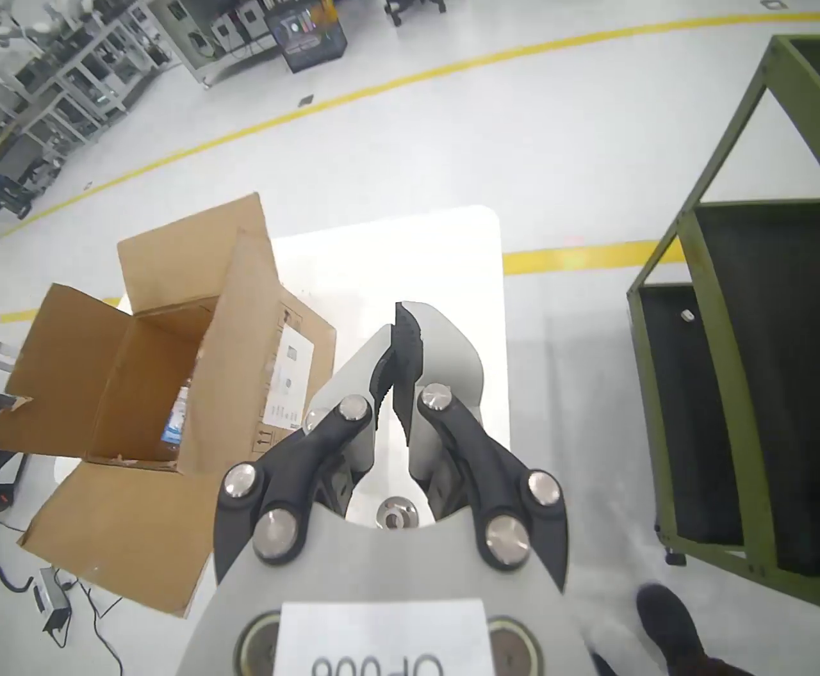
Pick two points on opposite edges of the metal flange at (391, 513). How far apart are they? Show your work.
True size ≈ 5.6 cm
Edge pixels: (377, 513), (418, 513)
Apparent size = 418 - 377 = 41 px
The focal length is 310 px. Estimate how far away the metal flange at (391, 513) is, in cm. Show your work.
Depth = focal length × true size / apparent size = 310 × 5.6 / 41 = 42.3 cm
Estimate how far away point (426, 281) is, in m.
0.526
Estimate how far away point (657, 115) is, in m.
1.271
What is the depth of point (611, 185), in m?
1.216
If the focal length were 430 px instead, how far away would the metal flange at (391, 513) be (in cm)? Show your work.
Depth = focal length × true size / apparent size = 430 × 5.6 / 41 = 58.7 cm
